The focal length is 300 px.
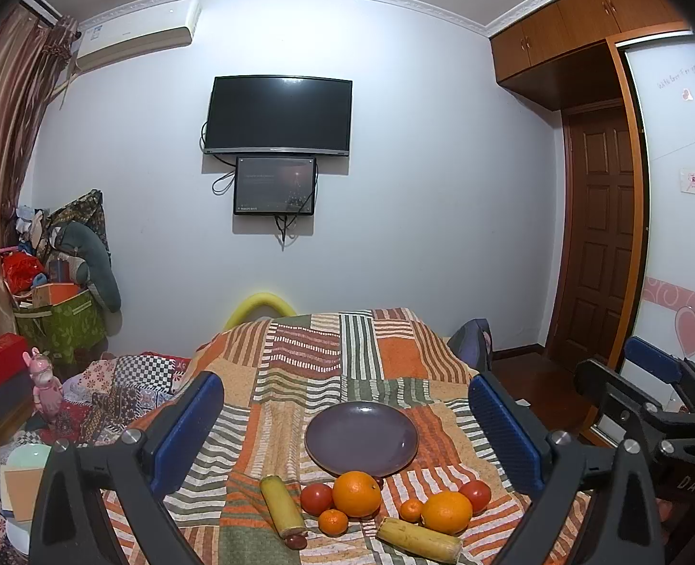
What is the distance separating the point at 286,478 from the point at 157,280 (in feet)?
4.534

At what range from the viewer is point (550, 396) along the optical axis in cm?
150.6

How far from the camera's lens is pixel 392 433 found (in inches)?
18.35

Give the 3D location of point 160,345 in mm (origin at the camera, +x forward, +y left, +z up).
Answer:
(1411, 1068, -355)

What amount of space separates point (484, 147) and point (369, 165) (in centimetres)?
81.6

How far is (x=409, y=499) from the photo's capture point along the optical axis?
30.8 centimetres

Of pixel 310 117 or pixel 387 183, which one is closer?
pixel 310 117

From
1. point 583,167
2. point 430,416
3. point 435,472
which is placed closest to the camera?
point 435,472

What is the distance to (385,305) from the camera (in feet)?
5.484

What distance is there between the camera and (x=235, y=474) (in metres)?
0.345

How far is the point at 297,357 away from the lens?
685 millimetres

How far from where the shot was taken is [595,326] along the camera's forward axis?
59.62 inches

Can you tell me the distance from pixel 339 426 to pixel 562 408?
67.80 inches

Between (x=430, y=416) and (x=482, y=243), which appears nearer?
(x=430, y=416)

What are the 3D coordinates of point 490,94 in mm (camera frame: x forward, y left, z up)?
(1542, -978, 1294)

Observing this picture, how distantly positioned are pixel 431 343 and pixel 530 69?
178.4cm

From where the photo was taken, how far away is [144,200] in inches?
48.86

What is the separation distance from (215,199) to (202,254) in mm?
287

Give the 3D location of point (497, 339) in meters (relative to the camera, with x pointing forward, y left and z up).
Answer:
(1.956, -1.112, -0.417)

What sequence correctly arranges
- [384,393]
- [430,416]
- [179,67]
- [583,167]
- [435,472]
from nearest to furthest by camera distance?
[435,472], [430,416], [384,393], [179,67], [583,167]

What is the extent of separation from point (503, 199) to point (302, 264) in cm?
137.0

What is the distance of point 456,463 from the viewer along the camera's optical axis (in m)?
0.395
